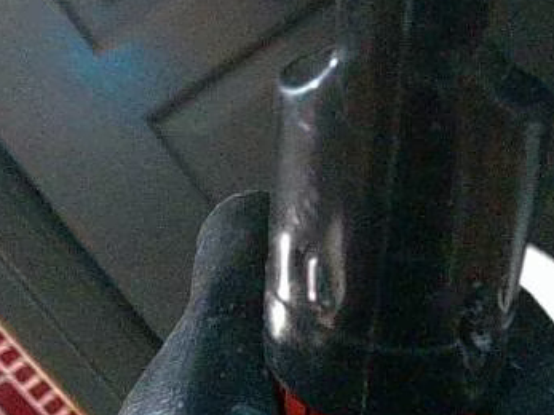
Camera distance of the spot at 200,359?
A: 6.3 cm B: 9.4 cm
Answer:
A: 6.3 cm
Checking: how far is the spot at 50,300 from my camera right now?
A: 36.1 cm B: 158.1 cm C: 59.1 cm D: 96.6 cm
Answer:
C: 59.1 cm
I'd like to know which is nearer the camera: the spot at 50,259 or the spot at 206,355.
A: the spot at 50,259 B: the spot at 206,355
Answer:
B: the spot at 206,355
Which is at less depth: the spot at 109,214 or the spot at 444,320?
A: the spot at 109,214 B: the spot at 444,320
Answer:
B: the spot at 444,320
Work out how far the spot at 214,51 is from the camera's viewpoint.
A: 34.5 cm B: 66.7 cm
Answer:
B: 66.7 cm
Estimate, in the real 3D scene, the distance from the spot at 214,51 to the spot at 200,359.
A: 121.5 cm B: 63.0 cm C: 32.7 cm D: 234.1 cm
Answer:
B: 63.0 cm
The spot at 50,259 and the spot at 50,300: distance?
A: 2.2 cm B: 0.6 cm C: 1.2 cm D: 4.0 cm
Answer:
D: 4.0 cm
